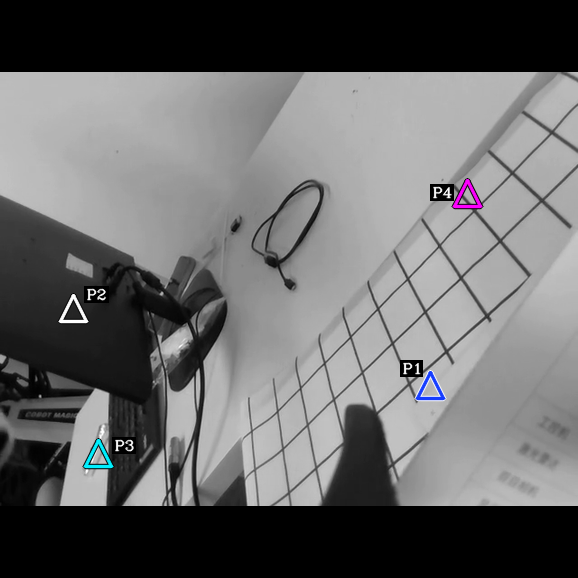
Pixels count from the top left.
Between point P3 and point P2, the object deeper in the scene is point P3.
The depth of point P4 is 46.1 cm.
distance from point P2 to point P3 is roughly 47.2 cm
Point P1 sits 40.4 cm from the camera.
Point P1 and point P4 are 16.8 cm apart.
